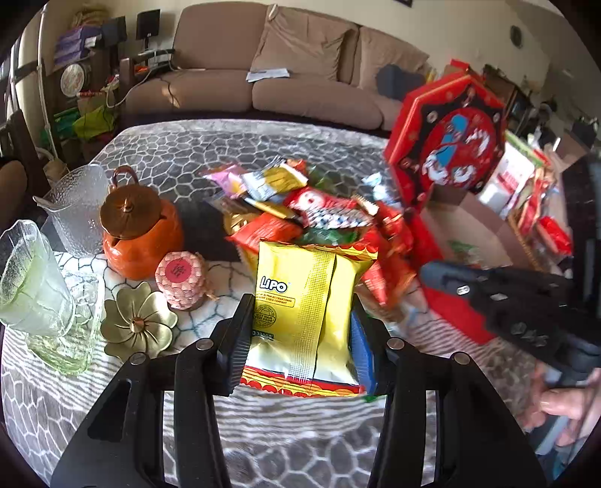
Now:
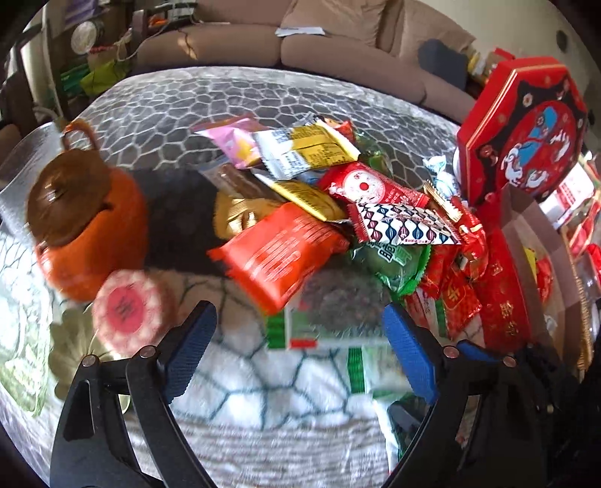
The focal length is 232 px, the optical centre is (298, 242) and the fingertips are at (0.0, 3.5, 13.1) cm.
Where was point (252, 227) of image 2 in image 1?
[247, 225]
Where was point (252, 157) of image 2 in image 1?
[241, 191]
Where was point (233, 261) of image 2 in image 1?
[239, 240]
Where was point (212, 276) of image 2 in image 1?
[224, 261]
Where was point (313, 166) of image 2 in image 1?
[278, 191]
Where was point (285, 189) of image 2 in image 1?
[262, 204]
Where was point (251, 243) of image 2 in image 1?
[248, 231]
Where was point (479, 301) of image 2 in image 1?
[412, 267]
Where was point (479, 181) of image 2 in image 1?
[408, 186]
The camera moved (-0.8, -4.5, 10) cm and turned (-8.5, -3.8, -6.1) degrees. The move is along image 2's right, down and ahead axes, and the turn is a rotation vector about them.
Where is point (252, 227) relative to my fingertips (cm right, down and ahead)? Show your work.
Same point in image 1: (247, 225)
Lens distortion: small
Corrected for the turn = (247, 225) rotated by (8.5, 3.8, 6.1) degrees = (266, 186)
Shift in y = 186 − 227 = -41 px
Pixels from centre = 186 − 242 = -56 px
Depth = (focal length × move down − pixels from centre × move ahead) / shift = (232 × (-4.5) − (-56) × 10) / (-41) = (-1044 − (-560)) / (-41) = -484 / (-41) = 11.8 cm
Right of the camera = (x − centre x) × depth / focal length = (252 − 298) × 11.8 / 232 = -2.3 cm
Down from the camera = (y − centre y) × depth / focal length = (227 − 242) × 11.8 / 232 = -0.8 cm
From the fingertips = (right, down, depth) − fingertips = (-2.3, -0.8, 11.8) − (0.0, 3.5, 13.1) = (-2.3, -4.3, -1.3) cm
Between the fingers? no
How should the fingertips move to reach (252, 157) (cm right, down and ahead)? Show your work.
Same point in image 1: (241, 191)
Lens distortion: too large to triangulate
Estimated depth ≈ 16.2 cm
Right of the camera ≈ -3.5 cm
Down from the camera ≈ -6.3 cm
From the fingertips = (right, down, depth) − fingertips = (-3.5, -6.3, 16.2) − (0.0, 3.5, 13.1) = (-3.5, -9.8, 3.1) cm
Between the fingers? no
